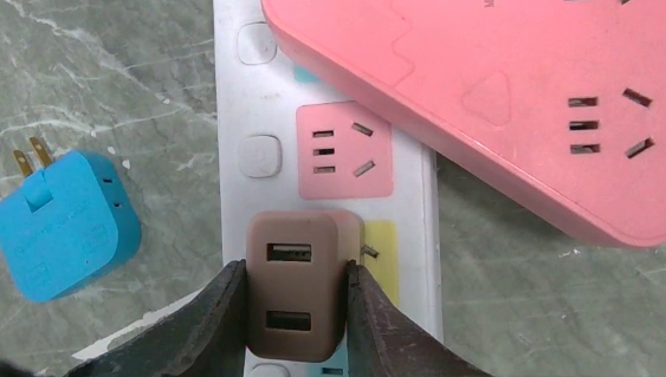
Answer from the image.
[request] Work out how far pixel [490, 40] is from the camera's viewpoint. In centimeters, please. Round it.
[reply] 14 centimeters
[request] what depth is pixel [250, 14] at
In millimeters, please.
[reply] 188 millimeters
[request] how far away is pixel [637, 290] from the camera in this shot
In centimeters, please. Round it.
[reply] 18 centimeters
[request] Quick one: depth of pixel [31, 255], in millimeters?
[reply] 233 millimeters
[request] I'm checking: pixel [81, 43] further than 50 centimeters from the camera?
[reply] No
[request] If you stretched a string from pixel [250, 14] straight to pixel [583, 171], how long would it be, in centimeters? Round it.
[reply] 12 centimeters
